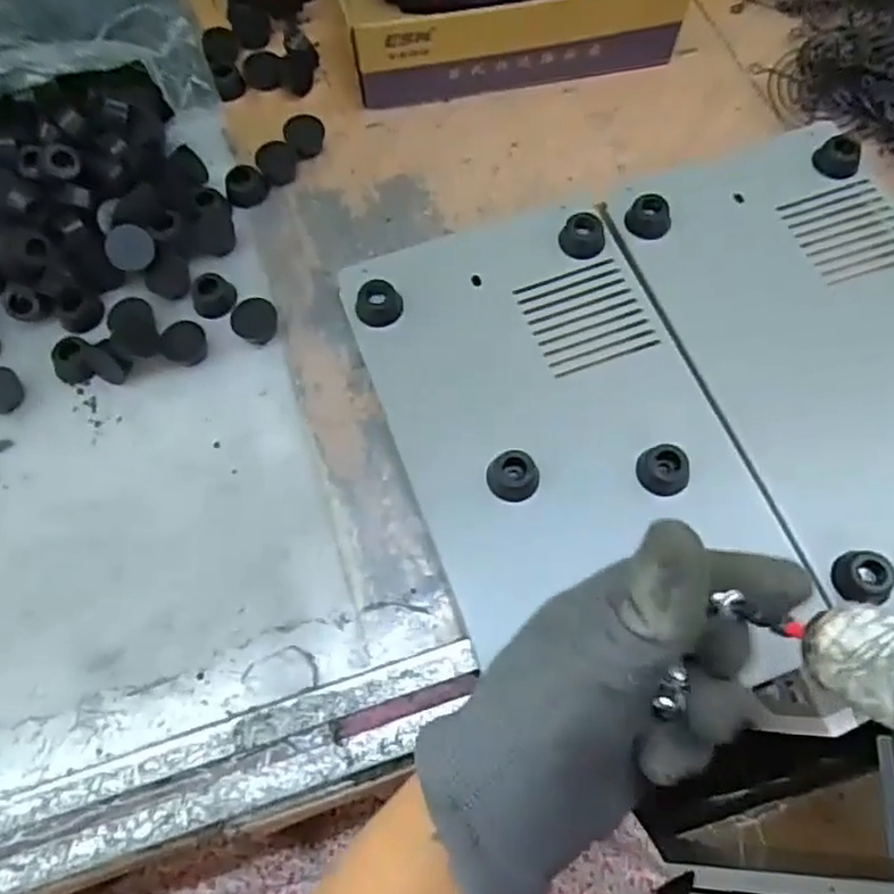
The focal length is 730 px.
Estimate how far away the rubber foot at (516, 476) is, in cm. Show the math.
Endpoints: (486, 476), (539, 476)
True size ≈ 2.5 cm
Size in the image = 539 - 486 = 53 px
Depth = focal length · true size / size in the image = 730 · 2.5 / 53 = 34.4 cm
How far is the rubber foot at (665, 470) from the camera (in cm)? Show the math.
Endpoints: (635, 469), (689, 469)
True size ≈ 2.6 cm
Size in the image = 689 - 635 = 54 px
Depth = focal length · true size / size in the image = 730 · 2.6 / 54 = 35.1 cm
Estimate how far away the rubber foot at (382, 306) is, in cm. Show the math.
Endpoints: (379, 278), (379, 328)
True size ≈ 2.6 cm
Size in the image = 328 - 278 = 50 px
Depth = focal length · true size / size in the image = 730 · 2.6 / 50 = 38.0 cm
